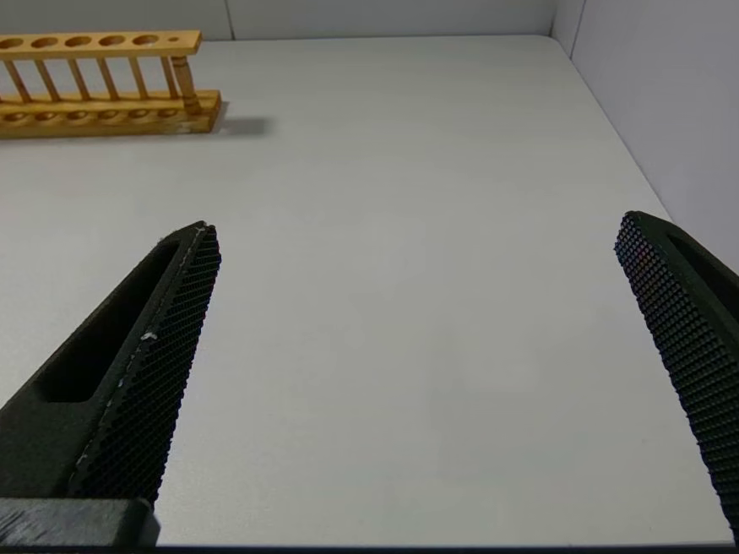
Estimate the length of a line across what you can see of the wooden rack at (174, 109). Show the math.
Real size ≈ 9.0 cm
Edge pixels: (23, 35), (26, 137)
Apparent size = sqrt((26 - 23)^2 + (137 - 35)^2) = 102 px
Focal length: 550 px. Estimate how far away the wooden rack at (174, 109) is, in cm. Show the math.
Depth = focal length * real size / apparent size = 550 * 9.0 / 102 = 48.5 cm
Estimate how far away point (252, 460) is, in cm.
24.8
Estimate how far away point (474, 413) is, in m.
0.270
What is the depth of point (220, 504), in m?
0.232
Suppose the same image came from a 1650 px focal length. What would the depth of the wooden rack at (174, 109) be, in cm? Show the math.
Depth = focal length * real size / apparent size = 1650 * 9.0 / 102 = 145.6 cm
